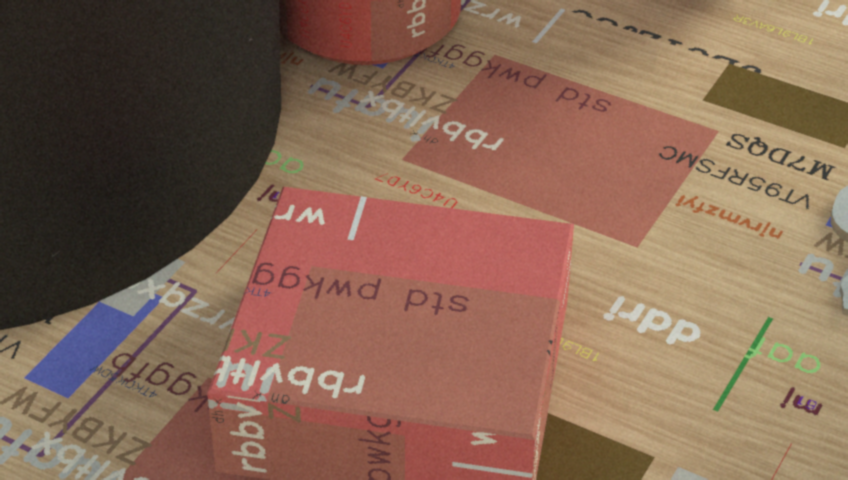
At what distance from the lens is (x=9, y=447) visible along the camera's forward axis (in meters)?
0.456

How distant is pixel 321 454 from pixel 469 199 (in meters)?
0.115

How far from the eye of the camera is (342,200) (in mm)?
480

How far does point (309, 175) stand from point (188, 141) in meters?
0.057

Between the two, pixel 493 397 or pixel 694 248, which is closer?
pixel 493 397

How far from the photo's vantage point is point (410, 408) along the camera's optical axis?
427mm

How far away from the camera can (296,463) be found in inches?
17.41

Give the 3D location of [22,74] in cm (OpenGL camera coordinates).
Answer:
(-9.5, 3.9, -43.3)

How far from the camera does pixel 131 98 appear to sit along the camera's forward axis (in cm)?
45.8

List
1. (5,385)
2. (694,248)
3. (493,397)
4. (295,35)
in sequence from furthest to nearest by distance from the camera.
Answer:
(295,35)
(694,248)
(5,385)
(493,397)

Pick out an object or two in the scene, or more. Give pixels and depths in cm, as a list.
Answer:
- box (392,343): 44.2 cm

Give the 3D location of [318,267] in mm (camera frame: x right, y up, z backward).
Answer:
(-27, -7, -461)

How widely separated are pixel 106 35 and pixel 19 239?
0.202 ft

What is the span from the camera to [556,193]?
0.529m

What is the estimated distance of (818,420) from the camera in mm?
465

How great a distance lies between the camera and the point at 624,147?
21.43 inches

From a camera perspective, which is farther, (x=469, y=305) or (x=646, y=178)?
(x=646, y=178)

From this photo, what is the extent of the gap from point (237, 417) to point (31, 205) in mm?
79
